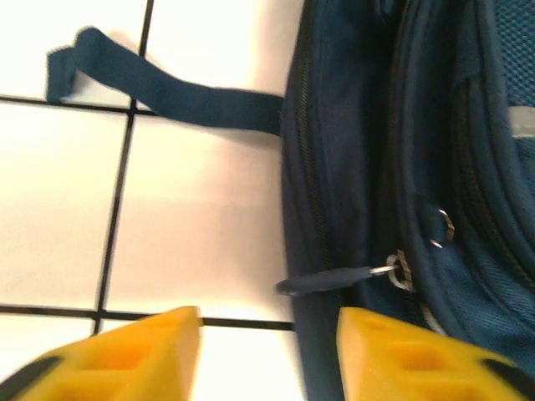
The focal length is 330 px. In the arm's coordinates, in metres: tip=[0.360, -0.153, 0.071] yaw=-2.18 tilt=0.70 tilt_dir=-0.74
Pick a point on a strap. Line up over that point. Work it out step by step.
Strap: at (95, 56)
Where the gripper would land: (254, 306)
Error right in the image ≈ -0.080 m
Error up in the image ≈ 0.118 m
Image right, in the arm's axes = (cos(yaw), sin(yaw)) = (cos(-2.18), sin(-2.18)) = (-0.572, -0.820)
Image up, in the arm's axes = (-sin(yaw), cos(yaw)) = (0.820, -0.572)
Move = error right · image right + error up · image up = -0.080 · (-0.572, -0.820) + 0.118 · (0.820, -0.572) = (0.143, -0.002) m
New position = tip + move = (0.360, -0.153) + (0.143, -0.002) = (0.503, -0.155) m
Distance to move = √(0.143² + (-0.002)²) = 0.143 m
Lined up to begin with (within 0.02 m)? 0.143 ≥ 0.02, so no
